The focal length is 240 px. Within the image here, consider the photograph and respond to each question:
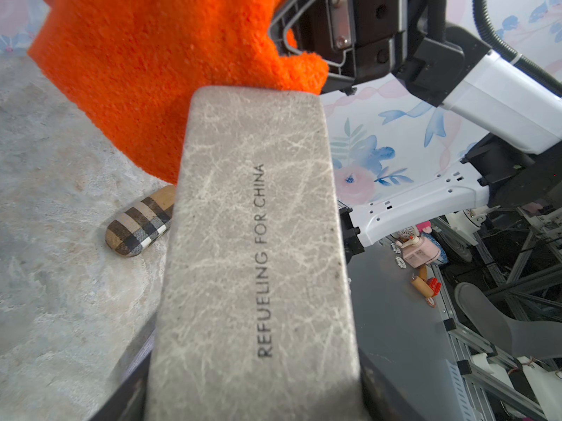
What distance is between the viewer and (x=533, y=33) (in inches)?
20.62

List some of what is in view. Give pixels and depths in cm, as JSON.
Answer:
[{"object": "orange cloth", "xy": [150, 72], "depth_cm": 12.6}, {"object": "plaid eyeglass case", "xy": [140, 229], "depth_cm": 34.4}]

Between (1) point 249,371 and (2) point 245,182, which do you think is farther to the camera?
(2) point 245,182

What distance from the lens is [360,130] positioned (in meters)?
0.687

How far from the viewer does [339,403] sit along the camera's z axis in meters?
0.067

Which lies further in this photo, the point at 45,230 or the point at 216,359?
the point at 45,230

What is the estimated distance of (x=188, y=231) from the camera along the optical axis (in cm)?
8.6

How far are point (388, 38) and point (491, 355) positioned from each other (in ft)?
3.123

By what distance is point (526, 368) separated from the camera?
2.633ft

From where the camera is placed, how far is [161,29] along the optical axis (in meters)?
0.114

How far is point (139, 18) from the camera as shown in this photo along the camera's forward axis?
0.377ft

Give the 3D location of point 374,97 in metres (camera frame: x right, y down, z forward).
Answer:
(0.234, -0.269, 0.632)

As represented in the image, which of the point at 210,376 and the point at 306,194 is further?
the point at 306,194

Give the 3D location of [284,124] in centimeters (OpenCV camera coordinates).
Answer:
(0.1, -3.9, 11.5)

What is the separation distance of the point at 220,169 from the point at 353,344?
0.078m

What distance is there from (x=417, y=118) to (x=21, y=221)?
0.828 meters

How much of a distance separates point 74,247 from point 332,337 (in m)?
0.393

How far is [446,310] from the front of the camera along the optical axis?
79.7 cm
